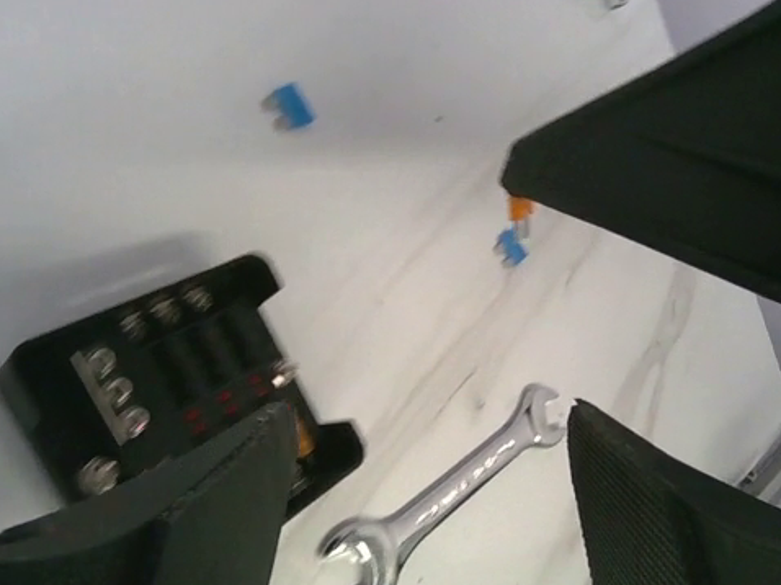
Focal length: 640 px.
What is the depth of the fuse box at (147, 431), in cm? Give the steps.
Actual size ≈ 8.2 cm
Edges: (48, 472), (295, 373)
Apparent size = √((295 − 48)² + (472 − 373)²) = 266 px
Distance = focal length × actual size / apparent size = 640 × 8.2 / 266 = 19.7 cm
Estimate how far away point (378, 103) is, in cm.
32.5
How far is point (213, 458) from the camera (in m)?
0.107
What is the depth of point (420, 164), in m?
0.337
